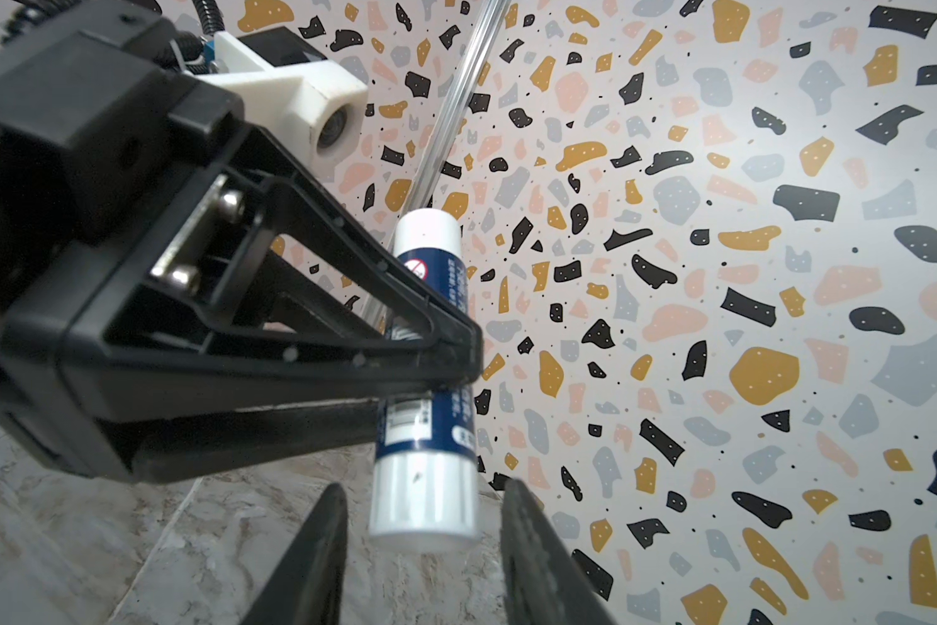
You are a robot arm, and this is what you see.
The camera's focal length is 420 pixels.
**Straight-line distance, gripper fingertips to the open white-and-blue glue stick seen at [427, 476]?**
7 mm

